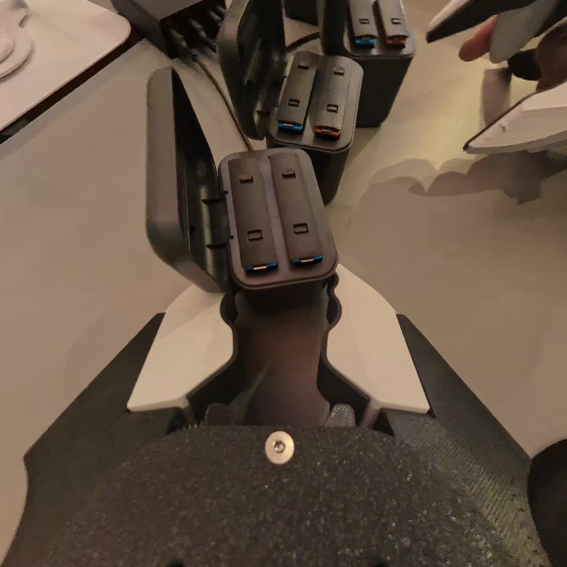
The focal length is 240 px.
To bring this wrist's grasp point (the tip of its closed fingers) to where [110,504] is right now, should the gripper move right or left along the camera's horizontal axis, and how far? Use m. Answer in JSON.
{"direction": "left", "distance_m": 0.029}

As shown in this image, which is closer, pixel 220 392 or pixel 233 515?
pixel 233 515

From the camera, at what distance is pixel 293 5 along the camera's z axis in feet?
0.755

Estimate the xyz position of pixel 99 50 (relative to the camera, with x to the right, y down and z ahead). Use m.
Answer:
(-0.169, -0.214, 0.218)

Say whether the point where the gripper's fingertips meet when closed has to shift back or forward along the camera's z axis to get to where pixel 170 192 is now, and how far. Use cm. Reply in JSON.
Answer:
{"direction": "back", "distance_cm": 7.9}

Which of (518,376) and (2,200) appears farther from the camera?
(2,200)

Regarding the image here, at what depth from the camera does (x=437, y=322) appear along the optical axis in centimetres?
14.6

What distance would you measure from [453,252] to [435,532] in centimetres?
16.3

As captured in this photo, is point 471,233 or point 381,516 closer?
point 381,516

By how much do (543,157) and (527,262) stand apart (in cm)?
9.9

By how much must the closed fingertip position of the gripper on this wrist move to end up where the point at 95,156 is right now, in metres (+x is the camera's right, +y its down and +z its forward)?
(-0.144, -0.089, 0.041)

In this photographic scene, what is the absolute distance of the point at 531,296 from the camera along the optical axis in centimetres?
15.1

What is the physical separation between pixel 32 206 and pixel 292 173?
19.2 centimetres

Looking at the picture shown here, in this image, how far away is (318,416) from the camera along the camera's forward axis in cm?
12.9

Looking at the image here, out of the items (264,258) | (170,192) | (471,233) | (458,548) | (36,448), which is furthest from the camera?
(471,233)

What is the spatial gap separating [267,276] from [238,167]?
0.182 feet

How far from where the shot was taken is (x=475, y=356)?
13.9cm

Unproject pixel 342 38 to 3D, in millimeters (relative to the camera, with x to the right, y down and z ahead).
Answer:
(36, -147, 143)

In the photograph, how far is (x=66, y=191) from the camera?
0.174 meters

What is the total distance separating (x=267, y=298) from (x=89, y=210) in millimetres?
153

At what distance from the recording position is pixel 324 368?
0.236ft

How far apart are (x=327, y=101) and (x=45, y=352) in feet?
0.700

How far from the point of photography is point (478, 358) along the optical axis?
13.9cm

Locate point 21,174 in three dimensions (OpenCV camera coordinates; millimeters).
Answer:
(-196, -81, 178)

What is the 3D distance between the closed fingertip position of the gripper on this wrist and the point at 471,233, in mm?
136

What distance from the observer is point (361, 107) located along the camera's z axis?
0.178 metres

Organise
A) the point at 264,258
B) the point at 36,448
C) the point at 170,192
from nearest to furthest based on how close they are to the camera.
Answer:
the point at 170,192 < the point at 264,258 < the point at 36,448
